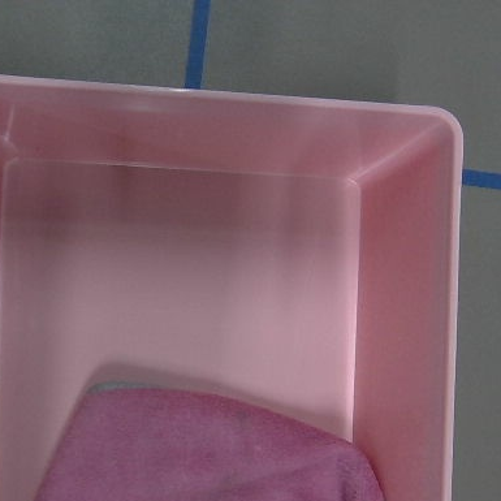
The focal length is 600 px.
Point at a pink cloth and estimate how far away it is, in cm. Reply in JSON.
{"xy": [162, 474], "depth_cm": 35.2}
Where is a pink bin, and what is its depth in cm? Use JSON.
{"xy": [251, 247], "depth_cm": 37.5}
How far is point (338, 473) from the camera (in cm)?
34.9
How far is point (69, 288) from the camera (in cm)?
36.6
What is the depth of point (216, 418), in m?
0.354
